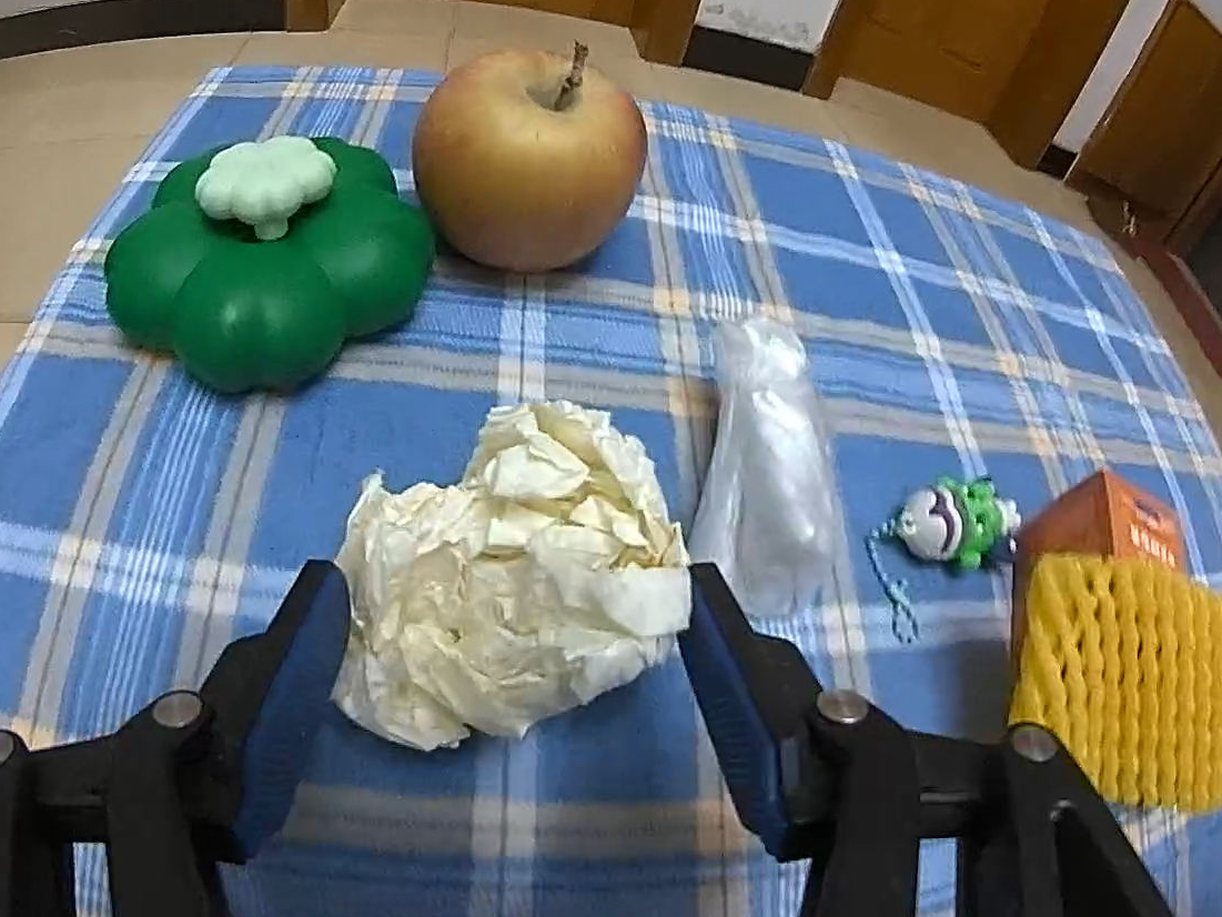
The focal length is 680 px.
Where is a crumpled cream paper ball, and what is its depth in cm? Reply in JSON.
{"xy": [517, 575], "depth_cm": 10.9}
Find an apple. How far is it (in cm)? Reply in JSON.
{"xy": [529, 154], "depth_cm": 17.1}
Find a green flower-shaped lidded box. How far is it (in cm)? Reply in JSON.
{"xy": [264, 265], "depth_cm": 16.3}
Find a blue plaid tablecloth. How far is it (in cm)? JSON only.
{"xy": [917, 265], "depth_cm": 25.4}
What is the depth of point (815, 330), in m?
0.216
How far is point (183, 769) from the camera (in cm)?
6.5
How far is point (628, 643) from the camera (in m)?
0.103
